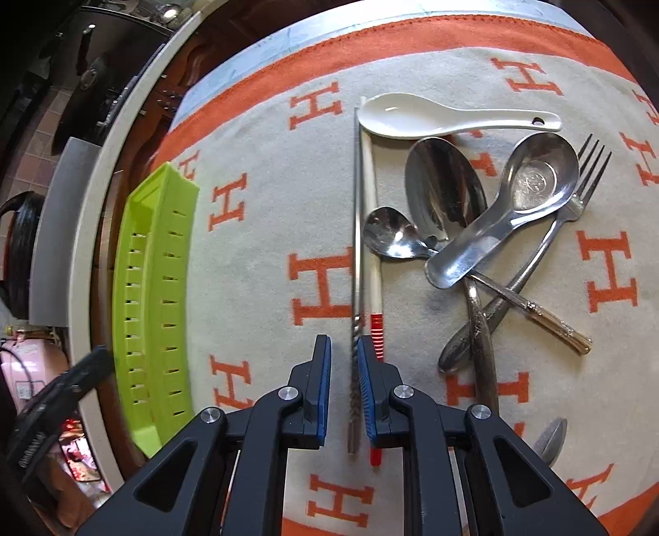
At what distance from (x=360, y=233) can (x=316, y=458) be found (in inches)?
5.70

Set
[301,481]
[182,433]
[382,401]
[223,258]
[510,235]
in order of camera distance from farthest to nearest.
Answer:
[223,258] → [301,481] → [510,235] → [382,401] → [182,433]

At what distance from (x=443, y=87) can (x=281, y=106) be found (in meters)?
0.14

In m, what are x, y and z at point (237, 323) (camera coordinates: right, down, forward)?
(-0.076, 0.029, 0.171)

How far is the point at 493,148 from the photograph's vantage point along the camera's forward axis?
11.2cm

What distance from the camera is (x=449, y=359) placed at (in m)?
0.11

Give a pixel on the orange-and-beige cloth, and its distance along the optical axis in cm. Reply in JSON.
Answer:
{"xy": [255, 268], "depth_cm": 16.8}

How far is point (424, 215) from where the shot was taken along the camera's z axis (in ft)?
0.37

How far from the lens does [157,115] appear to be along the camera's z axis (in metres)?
0.35

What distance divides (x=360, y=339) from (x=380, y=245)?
0.05m

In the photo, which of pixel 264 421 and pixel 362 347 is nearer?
pixel 264 421

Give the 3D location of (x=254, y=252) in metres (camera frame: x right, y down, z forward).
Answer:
(-0.061, -0.022, 0.170)

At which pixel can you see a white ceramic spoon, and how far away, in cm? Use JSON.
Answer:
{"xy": [433, 120], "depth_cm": 12.1}

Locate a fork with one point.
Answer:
(577, 198)

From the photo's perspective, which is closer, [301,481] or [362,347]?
[362,347]

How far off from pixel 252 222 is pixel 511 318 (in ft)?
0.58

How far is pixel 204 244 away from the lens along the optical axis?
0.20 metres

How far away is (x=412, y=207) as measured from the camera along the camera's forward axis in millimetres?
115

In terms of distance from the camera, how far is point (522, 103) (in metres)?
0.10

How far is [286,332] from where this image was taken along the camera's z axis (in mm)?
153
